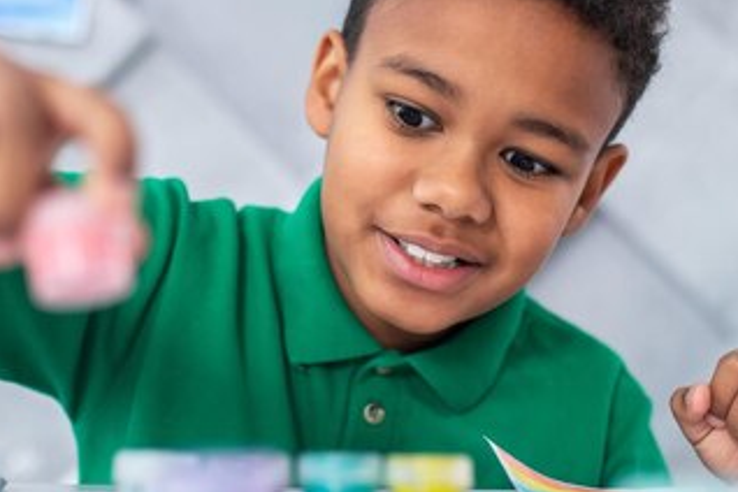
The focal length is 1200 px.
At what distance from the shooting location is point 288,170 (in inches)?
40.1

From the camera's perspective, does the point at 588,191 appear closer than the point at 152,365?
No

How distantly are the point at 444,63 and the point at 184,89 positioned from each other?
0.44m

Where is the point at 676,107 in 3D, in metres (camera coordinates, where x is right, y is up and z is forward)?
(0.26, 0.12, 1.06)

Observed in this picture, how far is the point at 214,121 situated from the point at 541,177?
433 mm

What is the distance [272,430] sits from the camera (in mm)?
626

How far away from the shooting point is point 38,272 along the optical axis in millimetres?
244

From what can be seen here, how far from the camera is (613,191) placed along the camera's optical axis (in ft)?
3.43

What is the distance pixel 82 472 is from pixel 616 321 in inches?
21.2

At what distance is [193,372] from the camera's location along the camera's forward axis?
63cm

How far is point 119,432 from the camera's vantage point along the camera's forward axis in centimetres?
63

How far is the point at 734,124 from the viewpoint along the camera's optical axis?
1072 mm

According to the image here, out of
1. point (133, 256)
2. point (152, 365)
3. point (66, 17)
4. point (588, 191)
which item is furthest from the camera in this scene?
point (66, 17)

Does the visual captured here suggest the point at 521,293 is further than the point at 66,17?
No

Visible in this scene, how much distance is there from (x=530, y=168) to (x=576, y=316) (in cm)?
43

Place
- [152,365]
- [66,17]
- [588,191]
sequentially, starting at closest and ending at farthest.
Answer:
[152,365] < [588,191] < [66,17]

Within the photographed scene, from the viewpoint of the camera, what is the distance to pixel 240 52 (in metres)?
1.02

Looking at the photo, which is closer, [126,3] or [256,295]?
[256,295]

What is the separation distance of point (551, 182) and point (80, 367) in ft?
0.87

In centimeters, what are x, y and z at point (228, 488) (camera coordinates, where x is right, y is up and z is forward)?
(-3, -5, 24)

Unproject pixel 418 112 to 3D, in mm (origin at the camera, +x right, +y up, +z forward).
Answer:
(25, 68, 624)

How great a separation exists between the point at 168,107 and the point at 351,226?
0.40 metres

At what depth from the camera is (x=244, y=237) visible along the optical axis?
0.70 meters
